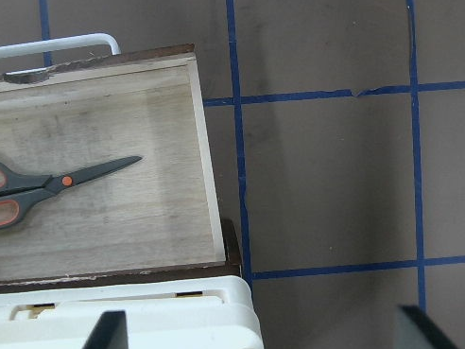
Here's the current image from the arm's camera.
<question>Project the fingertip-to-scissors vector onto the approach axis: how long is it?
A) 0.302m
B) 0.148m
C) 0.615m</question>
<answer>A) 0.302m</answer>
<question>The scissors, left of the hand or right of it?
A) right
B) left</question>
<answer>B) left</answer>
